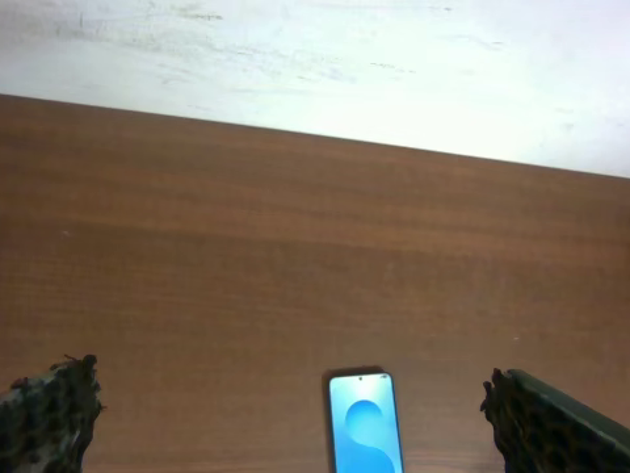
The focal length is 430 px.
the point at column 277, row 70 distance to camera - 45.2 cm
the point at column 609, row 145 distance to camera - 58.0 cm
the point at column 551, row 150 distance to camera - 59.8 cm
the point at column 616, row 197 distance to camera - 65.9 cm
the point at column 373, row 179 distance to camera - 57.2 cm
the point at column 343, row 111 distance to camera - 52.0 cm
